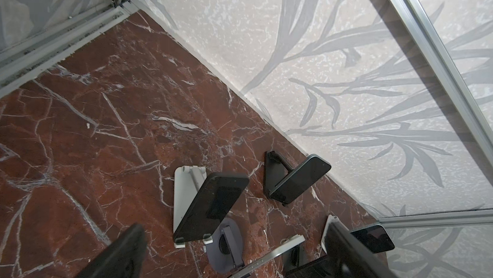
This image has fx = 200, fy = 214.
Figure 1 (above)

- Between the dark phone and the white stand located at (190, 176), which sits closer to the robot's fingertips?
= white stand
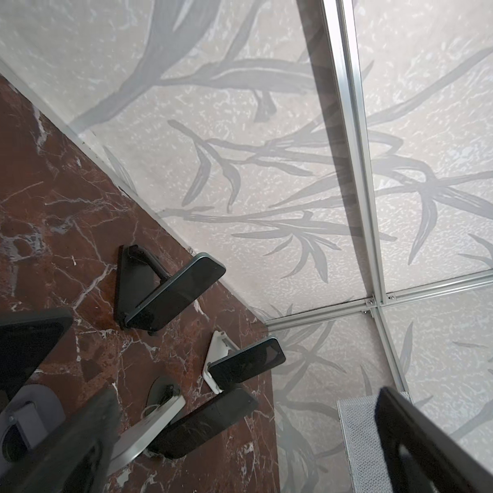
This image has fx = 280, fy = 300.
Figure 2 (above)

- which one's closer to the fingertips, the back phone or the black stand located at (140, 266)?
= back phone
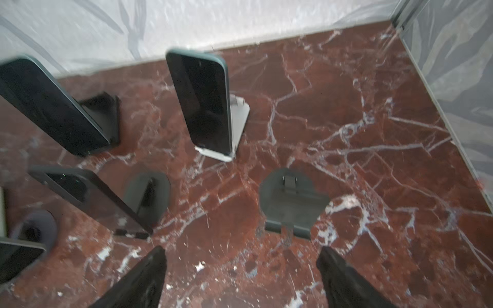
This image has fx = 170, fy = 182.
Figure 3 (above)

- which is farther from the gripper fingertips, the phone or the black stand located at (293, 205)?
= phone
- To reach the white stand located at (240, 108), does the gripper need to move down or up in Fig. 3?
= up
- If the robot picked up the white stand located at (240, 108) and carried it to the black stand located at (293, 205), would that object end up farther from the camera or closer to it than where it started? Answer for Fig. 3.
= closer
